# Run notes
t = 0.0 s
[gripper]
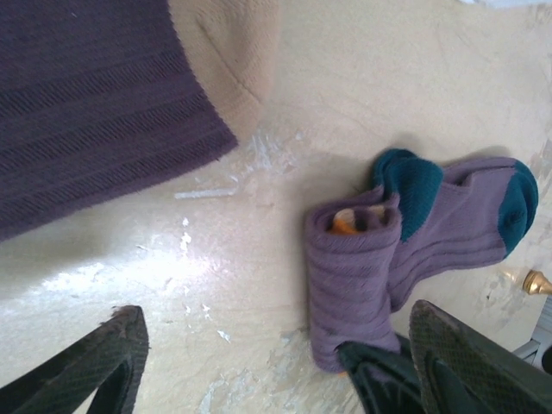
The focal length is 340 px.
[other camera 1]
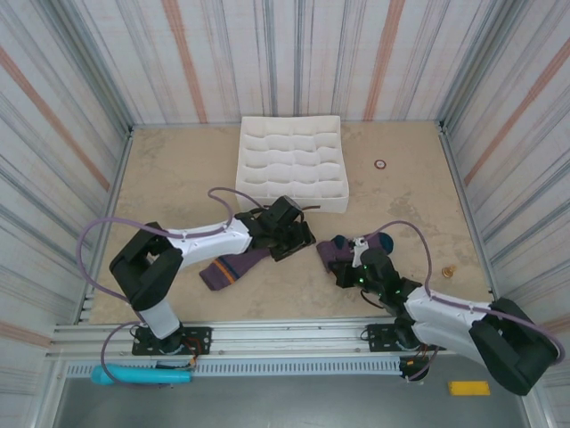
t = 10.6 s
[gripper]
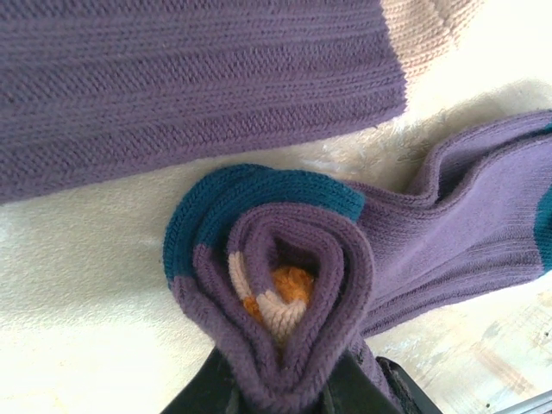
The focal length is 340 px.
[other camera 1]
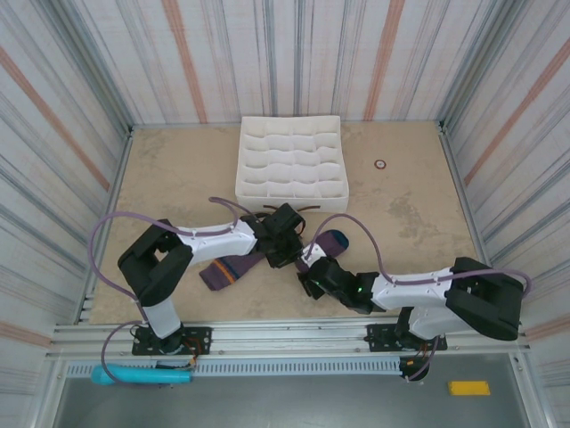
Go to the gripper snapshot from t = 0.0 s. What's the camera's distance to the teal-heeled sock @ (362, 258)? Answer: Roughly 14.3 cm.
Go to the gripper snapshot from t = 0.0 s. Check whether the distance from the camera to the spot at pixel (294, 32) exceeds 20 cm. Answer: No.
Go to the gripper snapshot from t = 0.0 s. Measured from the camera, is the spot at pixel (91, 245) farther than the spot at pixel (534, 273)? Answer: No.
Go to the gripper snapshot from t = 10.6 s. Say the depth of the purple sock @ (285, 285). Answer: I'd say 8.1 cm.
